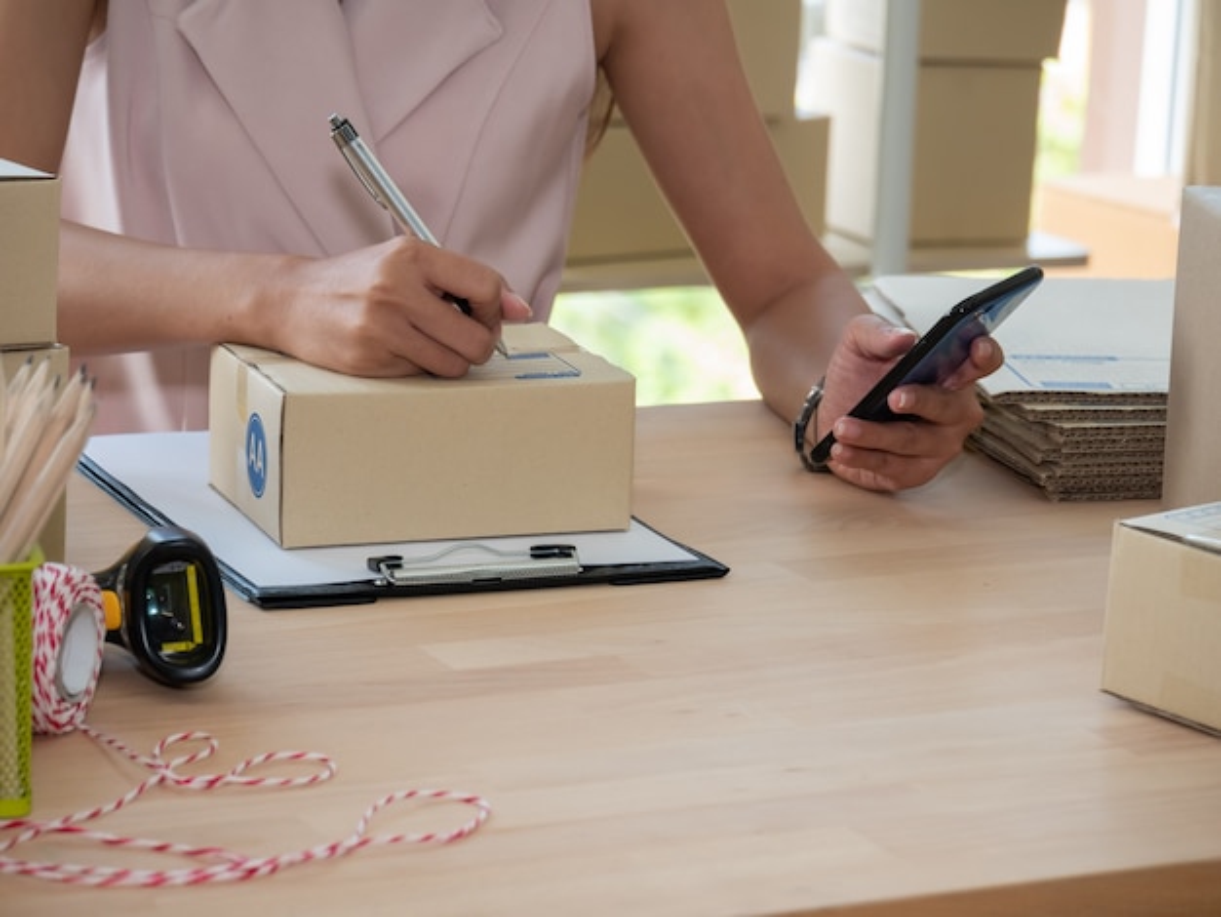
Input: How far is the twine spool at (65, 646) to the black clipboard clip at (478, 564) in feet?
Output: 0.8
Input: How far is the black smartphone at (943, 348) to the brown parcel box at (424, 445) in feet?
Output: 0.9
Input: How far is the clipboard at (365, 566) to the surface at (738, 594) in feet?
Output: 0.6
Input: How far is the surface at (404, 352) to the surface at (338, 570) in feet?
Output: 0.4
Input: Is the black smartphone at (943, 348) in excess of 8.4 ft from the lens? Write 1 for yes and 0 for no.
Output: 0
